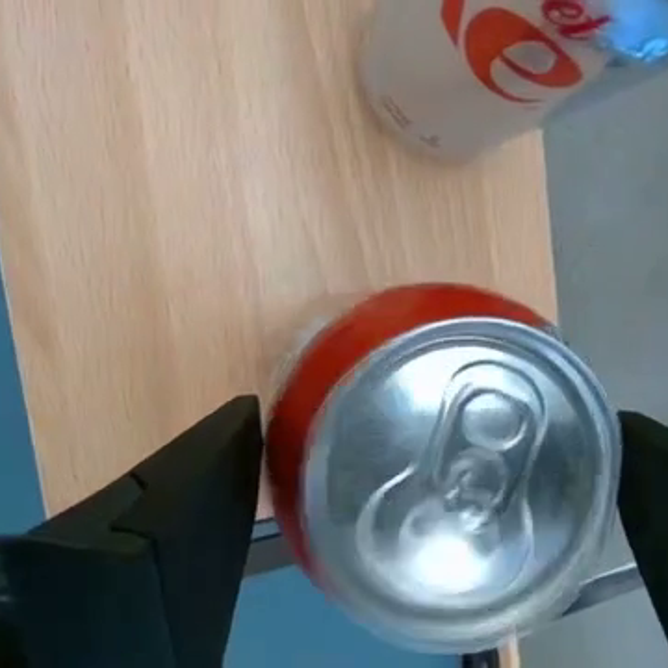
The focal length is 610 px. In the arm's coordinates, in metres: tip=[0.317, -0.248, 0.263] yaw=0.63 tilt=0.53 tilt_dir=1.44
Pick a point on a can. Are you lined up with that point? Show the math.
Can: at (444, 429)
Where the gripper would land: (448, 440)
Offset right in the picture ≈ -0.010 m
Offset up in the picture ≈ 0.005 m
Picture right, in the arm's axes = (cos(yaw), sin(yaw)) = (cos(0.63), sin(0.63)) = (0.808, 0.589)
Picture up, in the arm's axes = (-sin(yaw), cos(yaw)) = (-0.589, 0.808)
Move = offset right * picture right + offset up * picture up = -0.010 * (0.808, 0.589) + 0.005 * (-0.589, 0.808) = (-0.011, -0.002) m
Target = tip + move = (0.317, -0.248) + (-0.011, -0.002) = (0.306, -0.250) m
Length of the move = sqrt((-0.011)^2 + (-0.002)^2) = 0.011 m
Lined up (within 0.02 m)? 0.011 < 0.02, so yes
